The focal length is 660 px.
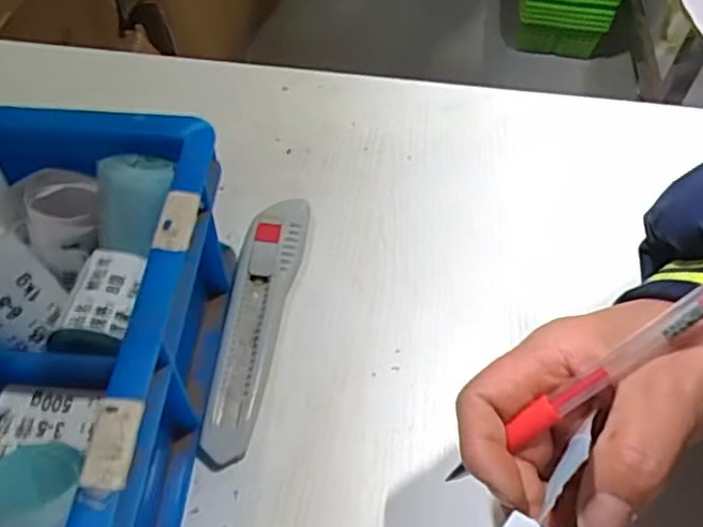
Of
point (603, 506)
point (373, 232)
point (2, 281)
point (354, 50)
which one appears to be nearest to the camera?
point (603, 506)

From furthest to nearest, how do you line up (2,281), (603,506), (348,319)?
(348,319) > (2,281) > (603,506)

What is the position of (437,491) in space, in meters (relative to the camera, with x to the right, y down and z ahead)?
(0.041, 0.109, 0.313)

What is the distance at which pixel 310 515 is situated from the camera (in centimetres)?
30.5

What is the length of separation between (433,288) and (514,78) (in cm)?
133.2

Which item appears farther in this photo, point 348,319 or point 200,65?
point 200,65

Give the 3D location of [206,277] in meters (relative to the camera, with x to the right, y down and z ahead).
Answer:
(-0.080, 0.008, 0.359)

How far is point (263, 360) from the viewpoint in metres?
0.343

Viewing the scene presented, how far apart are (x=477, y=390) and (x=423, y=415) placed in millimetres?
91

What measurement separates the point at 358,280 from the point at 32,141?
18.3 centimetres

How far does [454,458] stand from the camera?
32.3 centimetres

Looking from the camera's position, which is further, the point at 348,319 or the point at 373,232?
the point at 373,232

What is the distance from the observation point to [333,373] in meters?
0.345

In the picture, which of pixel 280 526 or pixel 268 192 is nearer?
pixel 280 526

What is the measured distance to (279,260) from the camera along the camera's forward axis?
0.369m

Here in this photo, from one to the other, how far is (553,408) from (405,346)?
0.124m

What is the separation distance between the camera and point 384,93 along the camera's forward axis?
46.0 cm

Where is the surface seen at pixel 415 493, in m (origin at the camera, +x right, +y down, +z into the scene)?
(0.030, 0.109, 0.312)

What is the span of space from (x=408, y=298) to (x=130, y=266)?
162 millimetres

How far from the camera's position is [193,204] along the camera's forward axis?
0.278 meters

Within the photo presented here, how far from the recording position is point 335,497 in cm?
30.9

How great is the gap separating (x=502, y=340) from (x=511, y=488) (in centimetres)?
14.1

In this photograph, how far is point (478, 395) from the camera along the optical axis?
0.249 m
